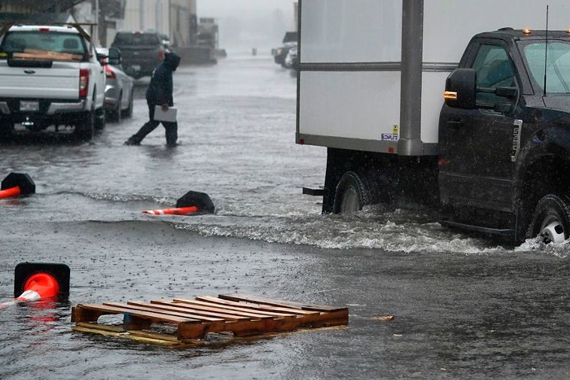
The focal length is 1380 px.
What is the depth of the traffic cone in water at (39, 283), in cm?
896.1
